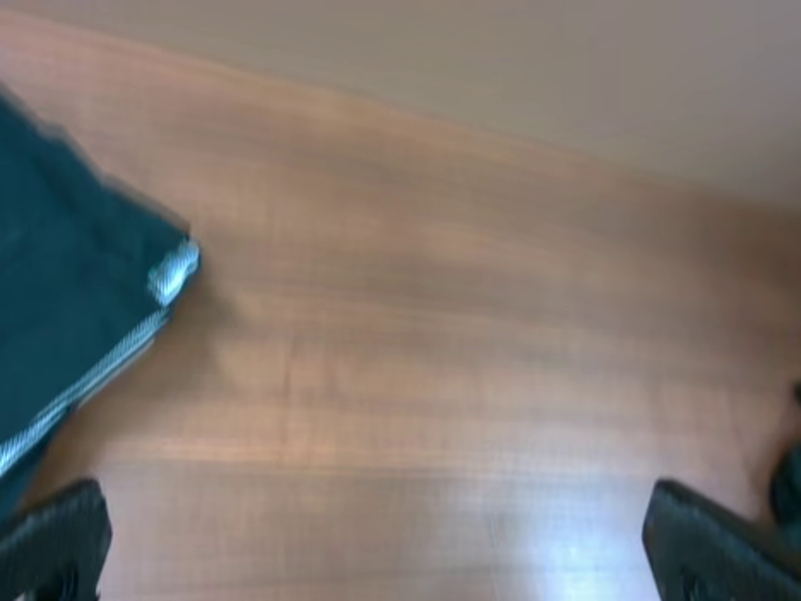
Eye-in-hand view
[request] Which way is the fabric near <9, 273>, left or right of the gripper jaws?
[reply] Easy: left.
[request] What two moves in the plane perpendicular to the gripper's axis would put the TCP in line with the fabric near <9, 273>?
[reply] Move the gripper 21.6cm left and 4.9cm down.
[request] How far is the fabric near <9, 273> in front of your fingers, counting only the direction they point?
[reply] Around 22.6cm forward.
